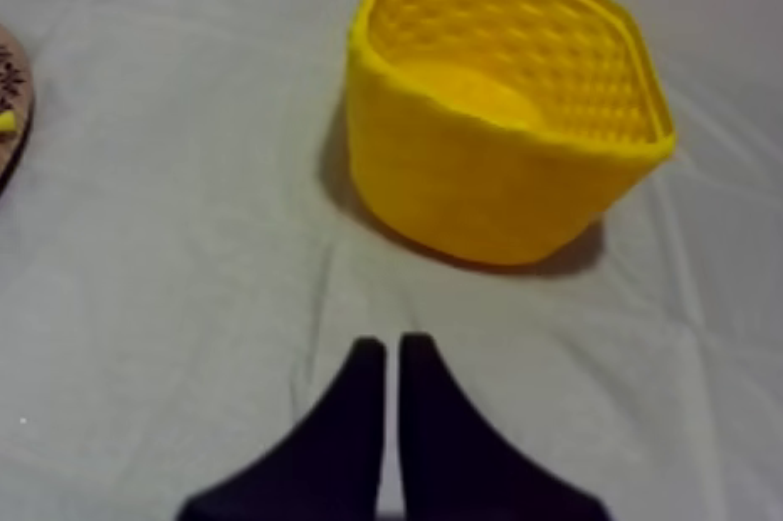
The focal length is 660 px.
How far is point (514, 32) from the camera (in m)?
0.471
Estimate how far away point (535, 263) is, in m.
0.379
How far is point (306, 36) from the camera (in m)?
0.478
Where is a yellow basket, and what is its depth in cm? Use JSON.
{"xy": [511, 126], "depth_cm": 27.9}
